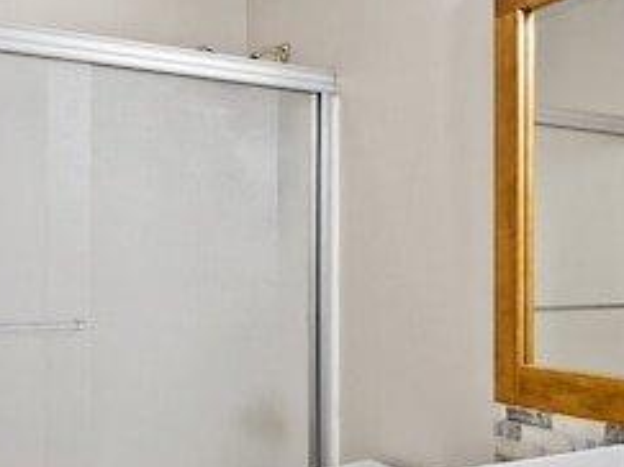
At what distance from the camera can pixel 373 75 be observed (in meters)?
2.56

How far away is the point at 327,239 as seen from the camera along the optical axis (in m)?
2.78

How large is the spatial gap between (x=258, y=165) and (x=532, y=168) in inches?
44.1

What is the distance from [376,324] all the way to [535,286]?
2.47 ft

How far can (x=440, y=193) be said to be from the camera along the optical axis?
223cm

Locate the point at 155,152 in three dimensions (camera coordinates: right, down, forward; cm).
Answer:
(-43, -23, 266)

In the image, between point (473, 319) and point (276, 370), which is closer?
point (473, 319)

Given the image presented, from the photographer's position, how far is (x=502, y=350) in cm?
192

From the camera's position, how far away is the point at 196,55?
8.82 feet

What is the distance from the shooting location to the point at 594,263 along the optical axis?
1682mm

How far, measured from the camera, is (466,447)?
207cm

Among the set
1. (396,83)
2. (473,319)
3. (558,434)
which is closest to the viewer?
(558,434)

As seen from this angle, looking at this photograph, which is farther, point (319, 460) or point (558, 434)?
point (319, 460)

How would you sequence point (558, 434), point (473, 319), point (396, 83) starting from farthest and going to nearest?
point (396, 83) > point (473, 319) > point (558, 434)

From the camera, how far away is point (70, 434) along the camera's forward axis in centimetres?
253

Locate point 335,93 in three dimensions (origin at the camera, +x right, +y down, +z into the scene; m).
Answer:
(0.08, -0.43, 2.78)

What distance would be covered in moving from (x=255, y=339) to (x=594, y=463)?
4.83 ft

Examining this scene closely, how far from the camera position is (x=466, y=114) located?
2118 millimetres

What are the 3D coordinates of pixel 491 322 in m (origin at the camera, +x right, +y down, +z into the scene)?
(0.42, 0.21, 2.00)

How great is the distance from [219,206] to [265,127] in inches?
11.3

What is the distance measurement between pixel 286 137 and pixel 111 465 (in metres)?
1.09

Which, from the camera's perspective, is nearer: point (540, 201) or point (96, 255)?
point (540, 201)

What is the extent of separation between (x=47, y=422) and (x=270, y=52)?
1.39 metres
